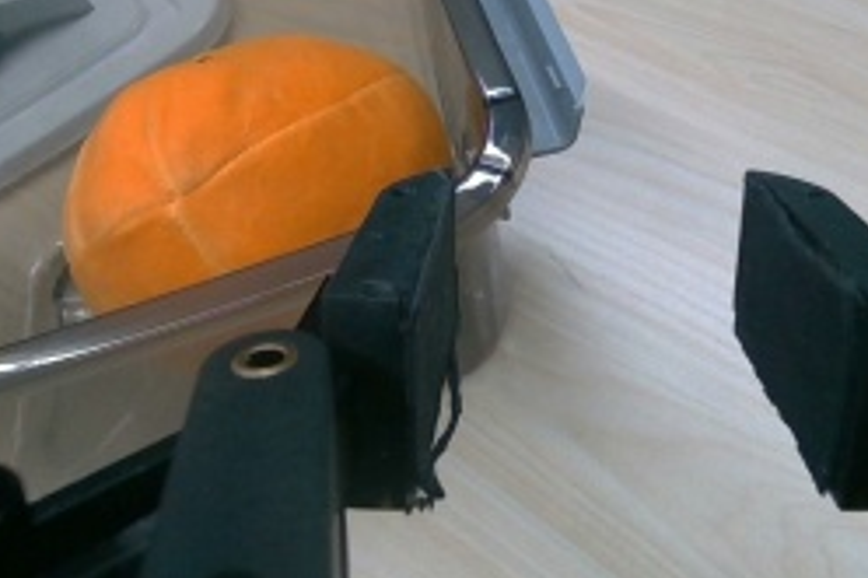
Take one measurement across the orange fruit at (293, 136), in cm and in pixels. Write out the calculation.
Actual size ~ 10.6 cm
Endpoints: (63, 214), (422, 94)
Apparent size = sqrt((422 - 63)**2 + (214 - 94)**2) = 379 px
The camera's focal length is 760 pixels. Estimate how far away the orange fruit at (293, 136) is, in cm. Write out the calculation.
Depth = focal length * actual size / apparent size = 760 * 10.6 / 379 = 21.3 cm
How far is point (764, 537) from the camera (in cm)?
25.0
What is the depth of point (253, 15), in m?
0.292
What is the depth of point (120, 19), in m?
0.279
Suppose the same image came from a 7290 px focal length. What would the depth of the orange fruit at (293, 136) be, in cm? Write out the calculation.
Depth = focal length * actual size / apparent size = 7290 * 10.6 / 379 = 203.9 cm
